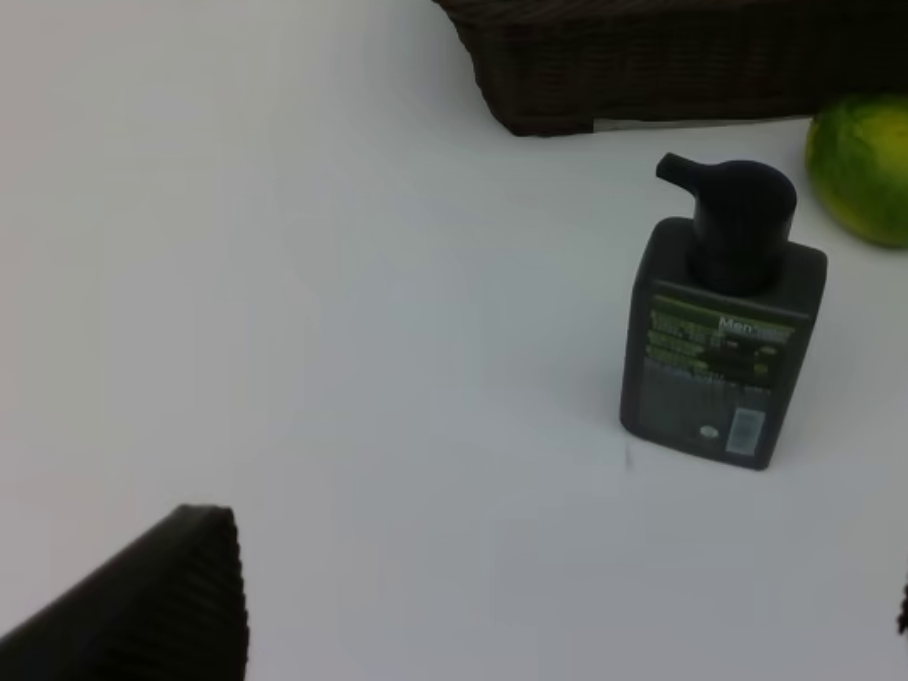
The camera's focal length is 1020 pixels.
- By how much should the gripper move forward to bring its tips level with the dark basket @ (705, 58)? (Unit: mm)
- 401 mm.
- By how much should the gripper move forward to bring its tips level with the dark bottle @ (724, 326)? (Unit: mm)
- 216 mm.
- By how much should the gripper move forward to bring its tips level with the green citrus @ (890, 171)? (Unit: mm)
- 340 mm.
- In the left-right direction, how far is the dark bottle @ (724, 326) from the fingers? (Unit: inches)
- 2.3 in to the right.
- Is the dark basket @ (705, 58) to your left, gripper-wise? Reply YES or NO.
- NO.
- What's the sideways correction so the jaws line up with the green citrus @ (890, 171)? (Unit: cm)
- 15.2 cm to the right.
